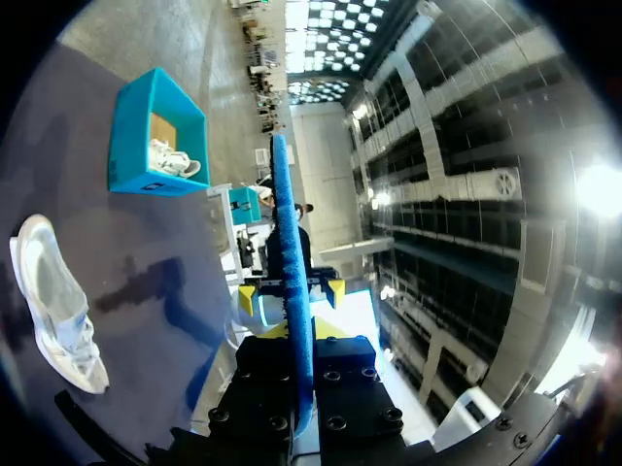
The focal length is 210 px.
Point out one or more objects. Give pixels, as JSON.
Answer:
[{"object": "insole", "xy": [293, 292]}]

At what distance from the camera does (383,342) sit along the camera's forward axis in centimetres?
788.1

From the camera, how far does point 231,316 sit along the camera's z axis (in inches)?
38.87

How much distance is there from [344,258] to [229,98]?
6.646 m

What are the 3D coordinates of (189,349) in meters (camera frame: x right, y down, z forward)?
(-0.389, 0.360, 0.512)

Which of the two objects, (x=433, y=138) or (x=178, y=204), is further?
(x=433, y=138)

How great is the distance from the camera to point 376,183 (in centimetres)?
786.0

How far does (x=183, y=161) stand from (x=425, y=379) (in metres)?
8.660

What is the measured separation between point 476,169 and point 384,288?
590.8 cm

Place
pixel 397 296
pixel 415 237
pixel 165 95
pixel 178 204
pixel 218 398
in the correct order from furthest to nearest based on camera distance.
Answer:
pixel 397 296, pixel 415 237, pixel 218 398, pixel 178 204, pixel 165 95

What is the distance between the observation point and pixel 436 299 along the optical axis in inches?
211.14

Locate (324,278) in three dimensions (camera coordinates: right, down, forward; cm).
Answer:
(2.2, 5.8, 29.5)

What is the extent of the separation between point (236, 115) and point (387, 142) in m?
5.180

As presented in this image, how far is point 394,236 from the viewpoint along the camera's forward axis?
293.82 inches

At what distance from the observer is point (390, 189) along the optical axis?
714.4 centimetres

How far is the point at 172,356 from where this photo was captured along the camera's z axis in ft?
1.358

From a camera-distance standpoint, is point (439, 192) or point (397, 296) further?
point (397, 296)

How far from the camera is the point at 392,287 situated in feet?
24.999
